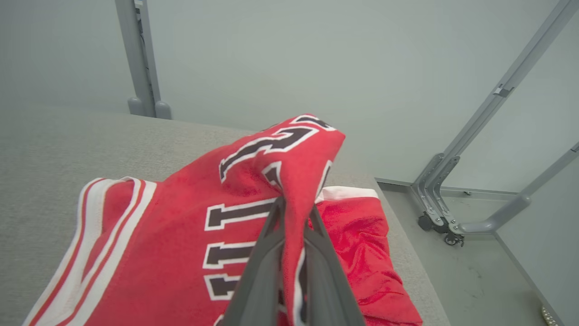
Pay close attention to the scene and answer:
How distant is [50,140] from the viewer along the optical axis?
0.281 metres

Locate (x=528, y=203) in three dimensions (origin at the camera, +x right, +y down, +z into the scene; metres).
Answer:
(0.709, 0.070, 0.624)

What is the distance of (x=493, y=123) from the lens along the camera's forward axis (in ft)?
2.347

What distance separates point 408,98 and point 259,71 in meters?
0.457

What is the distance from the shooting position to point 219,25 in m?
0.534

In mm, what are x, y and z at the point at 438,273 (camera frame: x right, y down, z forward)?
(457, 284, 663)

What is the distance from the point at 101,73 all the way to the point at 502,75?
45.31 inches

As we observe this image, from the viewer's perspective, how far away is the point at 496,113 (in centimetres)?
69.3

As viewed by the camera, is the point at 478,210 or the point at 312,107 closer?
the point at 312,107

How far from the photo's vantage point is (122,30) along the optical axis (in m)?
0.525

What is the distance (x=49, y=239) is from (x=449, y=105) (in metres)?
0.943

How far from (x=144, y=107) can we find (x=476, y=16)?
93.4 centimetres

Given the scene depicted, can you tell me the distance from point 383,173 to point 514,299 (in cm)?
56.2

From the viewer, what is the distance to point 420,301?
22.5 centimetres

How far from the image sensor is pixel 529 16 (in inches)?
20.94

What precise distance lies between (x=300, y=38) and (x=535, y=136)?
90.7 centimetres

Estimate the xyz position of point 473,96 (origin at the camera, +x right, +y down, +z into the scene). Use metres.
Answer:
(0.591, -0.266, 0.689)

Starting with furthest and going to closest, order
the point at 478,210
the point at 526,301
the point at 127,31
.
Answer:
1. the point at 478,210
2. the point at 526,301
3. the point at 127,31

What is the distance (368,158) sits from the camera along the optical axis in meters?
0.833

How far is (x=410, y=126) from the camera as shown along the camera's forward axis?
29.52 inches

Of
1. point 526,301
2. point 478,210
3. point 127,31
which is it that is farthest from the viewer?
point 478,210

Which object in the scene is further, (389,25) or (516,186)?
(516,186)

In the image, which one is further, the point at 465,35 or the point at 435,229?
the point at 435,229
